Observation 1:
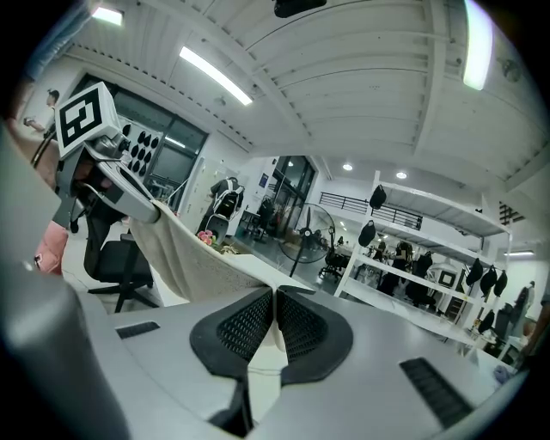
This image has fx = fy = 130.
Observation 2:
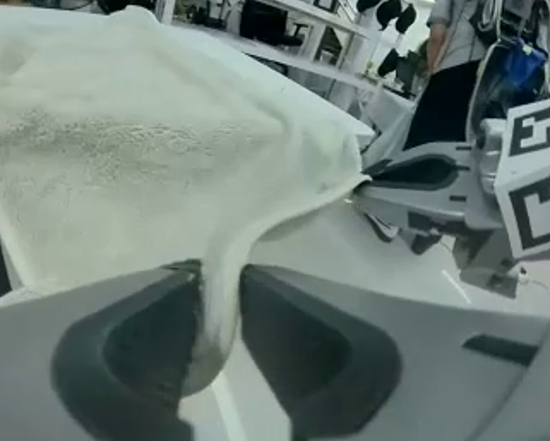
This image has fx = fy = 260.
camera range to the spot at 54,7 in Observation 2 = 0.8 metres
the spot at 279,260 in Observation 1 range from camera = 2.8 metres
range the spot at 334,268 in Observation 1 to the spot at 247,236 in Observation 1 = 2.7 metres
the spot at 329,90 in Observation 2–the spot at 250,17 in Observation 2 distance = 1.3 metres
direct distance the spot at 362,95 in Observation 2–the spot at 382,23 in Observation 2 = 0.9 metres
